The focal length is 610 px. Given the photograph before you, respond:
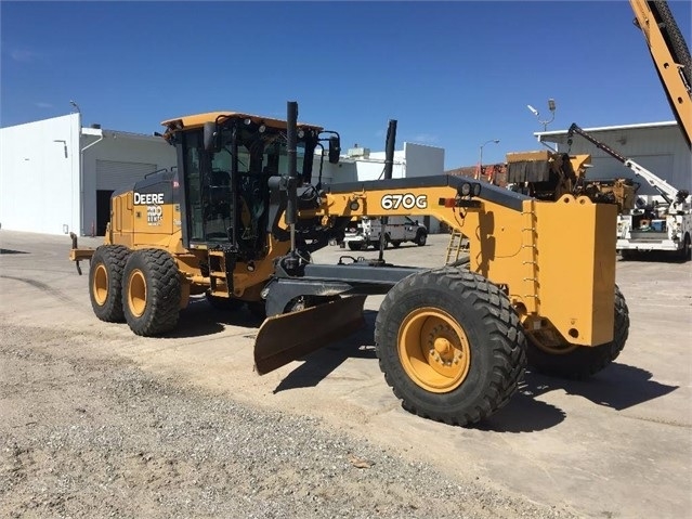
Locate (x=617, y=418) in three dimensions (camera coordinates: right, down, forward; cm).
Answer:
(235, 137, 530)

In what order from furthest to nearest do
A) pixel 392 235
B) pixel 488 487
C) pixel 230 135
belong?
1. pixel 392 235
2. pixel 230 135
3. pixel 488 487

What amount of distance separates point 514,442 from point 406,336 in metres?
1.21

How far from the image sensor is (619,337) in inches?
236

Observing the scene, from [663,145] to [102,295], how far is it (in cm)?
2898

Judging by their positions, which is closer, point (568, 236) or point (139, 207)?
point (568, 236)

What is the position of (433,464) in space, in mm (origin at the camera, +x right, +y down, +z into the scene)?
(606, 1413, 4238)

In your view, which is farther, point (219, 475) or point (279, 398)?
point (279, 398)

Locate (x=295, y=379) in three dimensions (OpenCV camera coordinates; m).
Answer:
(-0.52, 1.23, 6.27)

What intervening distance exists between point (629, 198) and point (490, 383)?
20727mm

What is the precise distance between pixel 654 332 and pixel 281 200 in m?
5.81

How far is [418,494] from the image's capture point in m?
3.78

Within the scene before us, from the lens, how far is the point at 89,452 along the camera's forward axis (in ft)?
14.2

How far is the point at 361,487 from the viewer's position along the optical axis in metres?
3.85

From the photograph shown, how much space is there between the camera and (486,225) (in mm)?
5520

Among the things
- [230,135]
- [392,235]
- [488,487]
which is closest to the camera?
[488,487]

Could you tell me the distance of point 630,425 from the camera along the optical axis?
5.15m

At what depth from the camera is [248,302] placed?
962 cm

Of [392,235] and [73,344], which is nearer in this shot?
[73,344]

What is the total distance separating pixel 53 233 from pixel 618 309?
33.3 metres

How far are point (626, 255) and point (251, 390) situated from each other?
2064 cm

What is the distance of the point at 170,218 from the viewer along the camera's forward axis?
30.1 ft

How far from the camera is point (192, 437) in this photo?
4.65m
